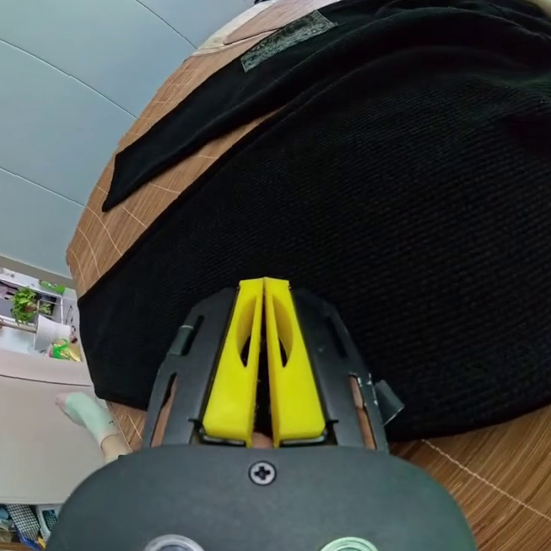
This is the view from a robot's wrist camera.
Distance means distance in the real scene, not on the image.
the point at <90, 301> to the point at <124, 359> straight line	30 cm
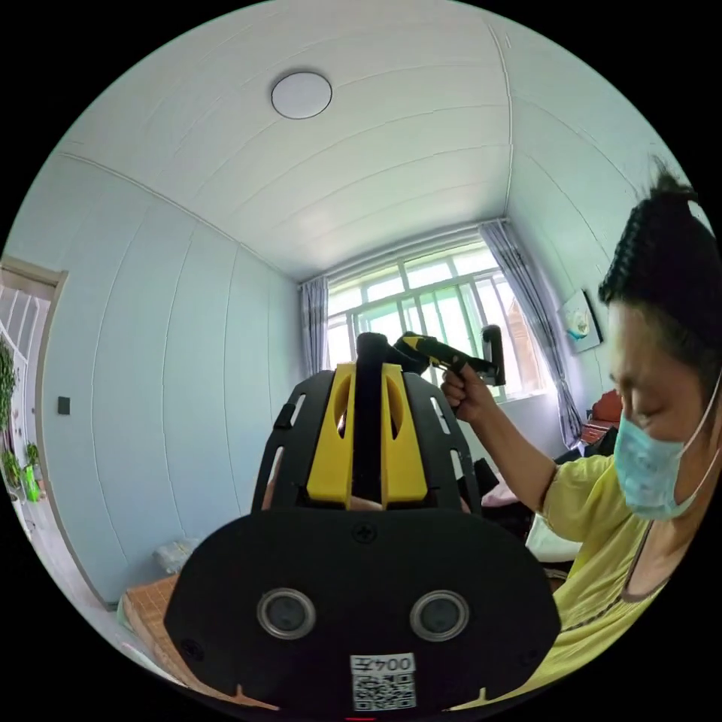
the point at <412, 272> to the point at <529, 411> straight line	281 cm
